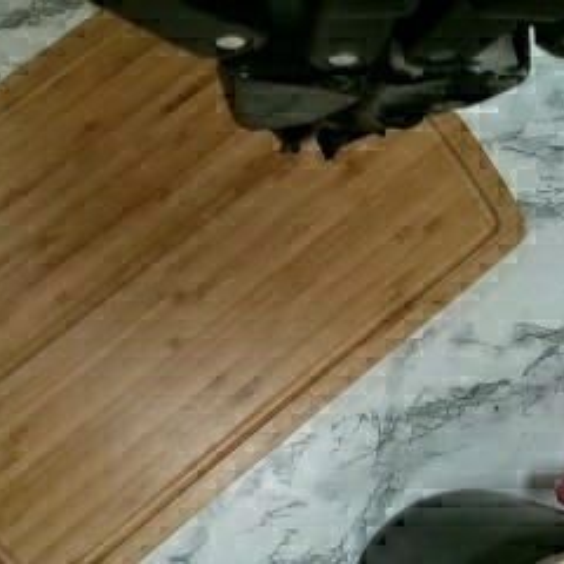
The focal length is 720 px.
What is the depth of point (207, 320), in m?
0.455
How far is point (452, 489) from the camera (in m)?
0.458
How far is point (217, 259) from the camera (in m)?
0.461
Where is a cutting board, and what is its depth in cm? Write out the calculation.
Position in the image: (142, 306)
Endpoints: (12, 74), (281, 442)
Apparent size = sqrt((281 - 12)**2 + (442 - 74)**2) = 456 px
Real size ~ 29.5 cm
Distance = focal length * real size / apparent size = 720 * 29.5 / 456 = 46.6 cm
